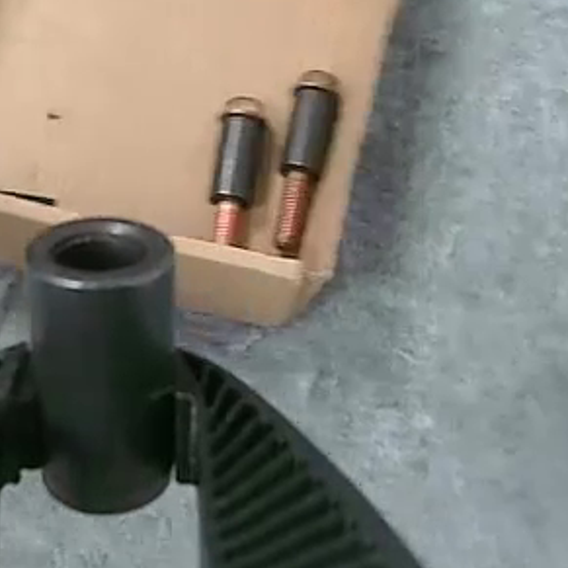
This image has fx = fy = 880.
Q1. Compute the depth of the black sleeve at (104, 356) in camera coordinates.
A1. 12.1 cm

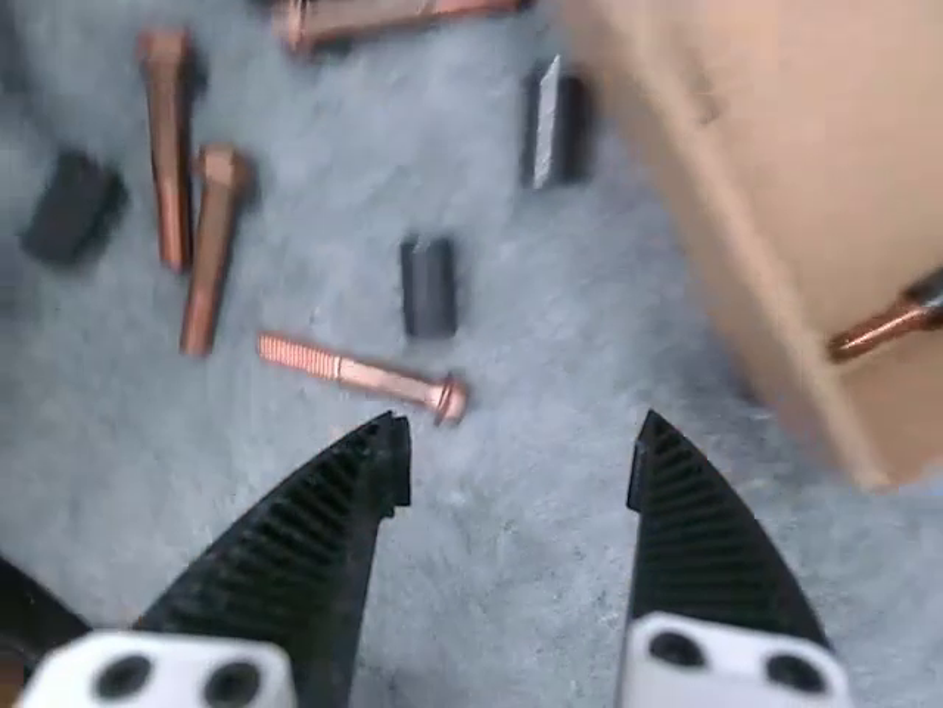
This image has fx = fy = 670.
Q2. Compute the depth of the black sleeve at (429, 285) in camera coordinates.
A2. 22.3 cm

